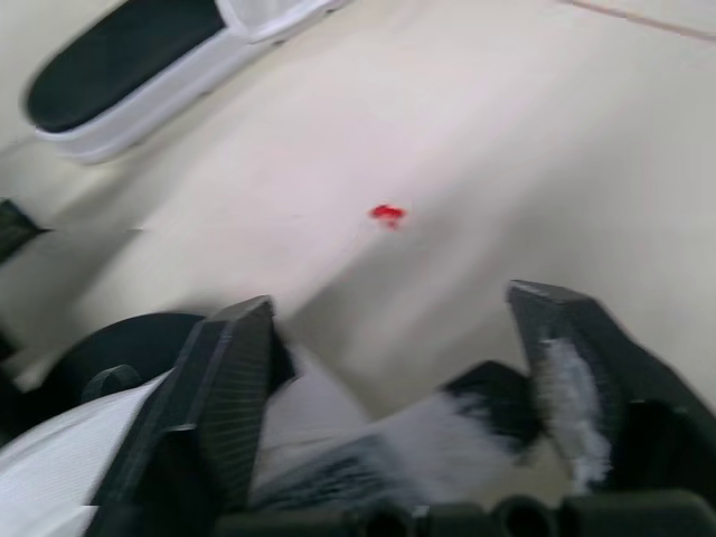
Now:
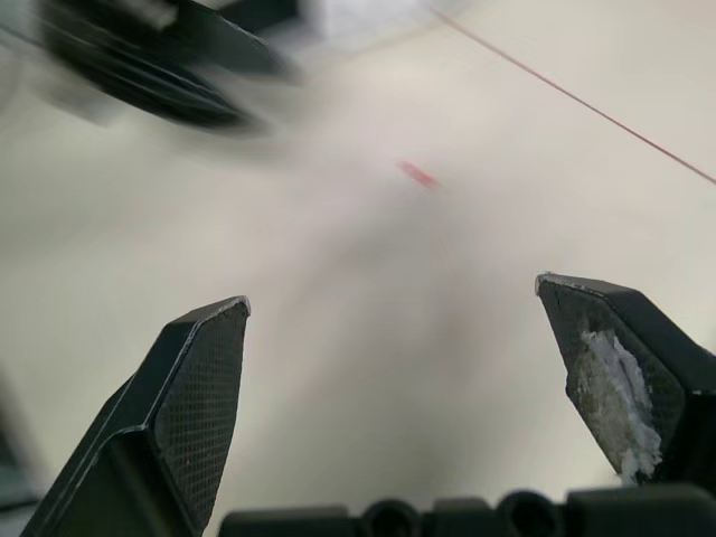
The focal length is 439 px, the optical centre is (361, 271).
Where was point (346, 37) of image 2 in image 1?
[259, 36]
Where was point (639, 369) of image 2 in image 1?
on the gripper
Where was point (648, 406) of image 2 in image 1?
on the gripper
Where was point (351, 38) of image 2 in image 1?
[268, 36]
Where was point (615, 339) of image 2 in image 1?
on the gripper
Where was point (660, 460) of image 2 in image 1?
on the gripper
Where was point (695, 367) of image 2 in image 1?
on the gripper
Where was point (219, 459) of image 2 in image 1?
on the gripper
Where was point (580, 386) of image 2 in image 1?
on the gripper
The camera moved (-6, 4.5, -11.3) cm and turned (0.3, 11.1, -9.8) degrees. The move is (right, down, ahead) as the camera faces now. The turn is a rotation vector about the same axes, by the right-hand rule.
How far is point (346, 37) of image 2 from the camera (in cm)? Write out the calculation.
In image 1: (259, 36)
Lens distortion: small
Without the rotation = (259, 36) rotated by (-0.3, -11.1, 9.8) degrees = (210, 3)
Shift in x = 210 - 346 = -136 px
Pixels from centre = 210 - 361 = -151 px
Depth = (focal length * move right - pixels from centre * move ahead) / shift = (439 * (-6) - (-151) * (-11.3)) / (-136) = (-2634 - 1706.3) / (-136) = -4340.3 / (-136) = 31.9 cm
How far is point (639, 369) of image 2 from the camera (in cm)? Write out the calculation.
In image 1: it moves with the camera, so can't triangulate
Estimated depth ~ 6.6 cm
